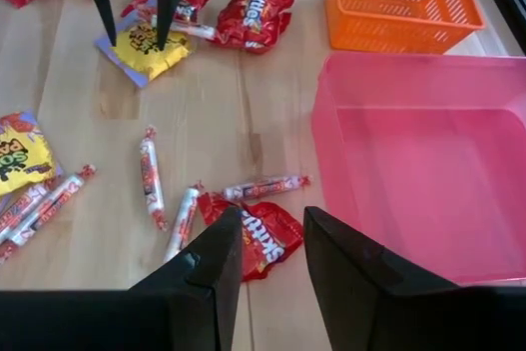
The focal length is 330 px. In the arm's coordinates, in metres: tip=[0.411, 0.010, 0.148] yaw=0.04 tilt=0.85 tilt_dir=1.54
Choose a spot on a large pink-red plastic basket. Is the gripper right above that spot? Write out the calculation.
Large pink-red plastic basket: at (451, 162)
Where the gripper would land: (248, 289)
Error right in the image ≈ 0.198 m
Error up in the image ≈ 0.119 m
Image right, in the arm's axes = (cos(yaw), sin(yaw)) = (cos(0.04), sin(0.04)) = (0.999, 0.040)
Image up, in the arm's axes = (-sin(yaw), cos(yaw)) = (-0.040, 0.999)
Move = error right · image right + error up · image up = 0.198 · (0.999, 0.040) + 0.119 · (-0.040, 0.999) = (0.193, 0.127) m
New position = tip + move = (0.411, 0.010) + (0.193, 0.127) = (0.604, 0.137) m
Distance to move = √(0.193² + 0.127²) = 0.231 m
Lined up (within 0.02 m)? 0.231 ≥ 0.02, so no
